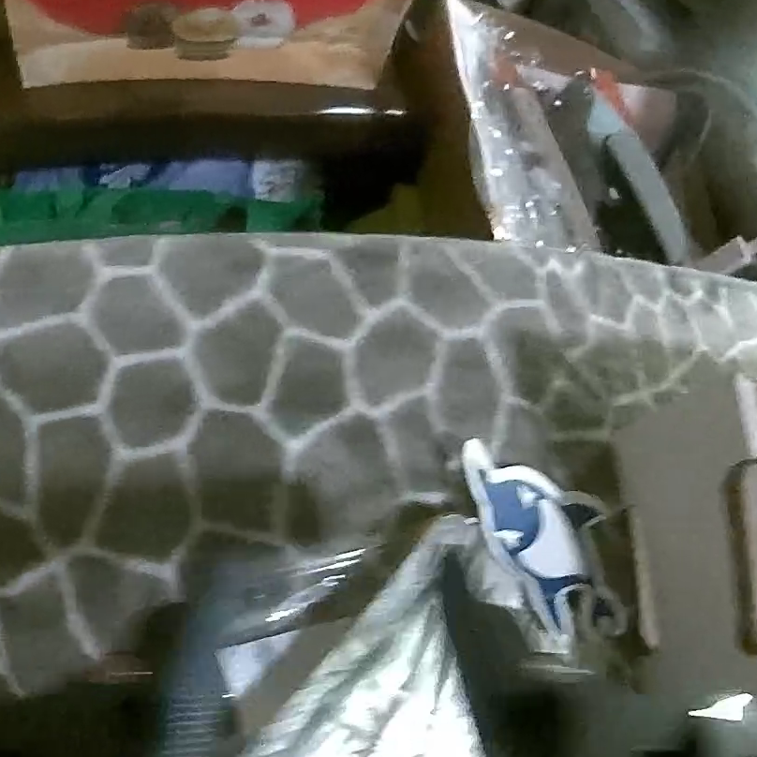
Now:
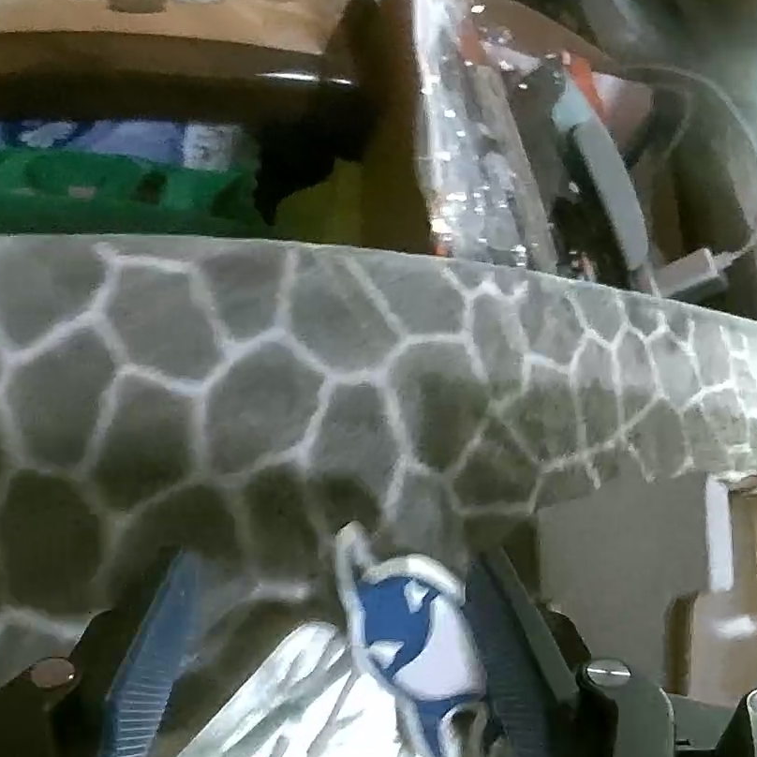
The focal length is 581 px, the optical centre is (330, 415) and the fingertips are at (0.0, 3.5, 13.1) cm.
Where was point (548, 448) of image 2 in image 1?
[615, 388]
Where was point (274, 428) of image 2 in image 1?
[403, 374]
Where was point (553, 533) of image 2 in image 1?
[625, 451]
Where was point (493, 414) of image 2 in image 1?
[569, 361]
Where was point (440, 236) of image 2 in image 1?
[501, 243]
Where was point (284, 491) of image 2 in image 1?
[419, 419]
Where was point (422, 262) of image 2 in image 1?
[501, 247]
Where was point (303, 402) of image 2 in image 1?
[423, 353]
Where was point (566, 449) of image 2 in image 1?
[629, 388]
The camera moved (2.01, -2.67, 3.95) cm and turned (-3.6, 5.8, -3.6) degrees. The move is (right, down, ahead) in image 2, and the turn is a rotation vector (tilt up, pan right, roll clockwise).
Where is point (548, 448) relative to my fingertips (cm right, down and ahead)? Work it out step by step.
Same point in image 1: (615, 388)
Lens distortion: noticeable, but triangulation still works here
With the camera's turn undone = (615, 388) rotated by (3.6, -5.8, 3.6) degrees = (548, 369)
Parallax in y = 369 - 448 = -79 px
Pixels from centre = 369 - 415 = -46 px
Depth = (focal length * move down - pixels from centre * move ahead) / parallax = (581 * (-2.67) - (-46) * 3.95) / (-79) = (-1551.27 - (-181.7)) / (-79) = -1369.57 / (-79) = 17.3 cm
Right of the camera ~ 6.8 cm
Down from the camera ~ 1.0 cm
Offset = (right, down, depth) - fingertips = (6.8, 1.0, 17.3) - (0.0, 3.5, 13.1) = (6.8, -2.5, 4.2) cm
If I closed now, would that point be between the fingertips? no
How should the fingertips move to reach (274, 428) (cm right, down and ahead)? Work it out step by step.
Same point in image 1: (403, 374)
Lens distortion: small
With the camera's turn undone = (403, 374) rotated by (3.6, -5.8, 3.6) degrees = (348, 340)
Parallax in y = 340 - 428 = -88 px
Pixels from centre = 340 - 415 = -75 px
Depth = (focal length * move down - pixels from centre * move ahead) / parallax = (581 * (-2.67) - (-75) * 3.95) / (-88) = (-1551.27 - (-296.25)) / (-88) = -1255.02 / (-88) = 14.3 cm
Right of the camera = (x - centre x) * depth / focal length = (274 - 330) * 14.3 / 581 = -1.4 cm
Down from the camera = (y - centre y) * depth / focal length = (428 - 415) * 14.3 / 581 = 0.3 cm
Offset = (right, down, depth) - fingertips = (-1.4, 0.3, 14.3) - (0.0, 3.5, 13.1) = (-1.4, -3.2, 1.2) cm
If I closed now, would that point be between the fingertips? no
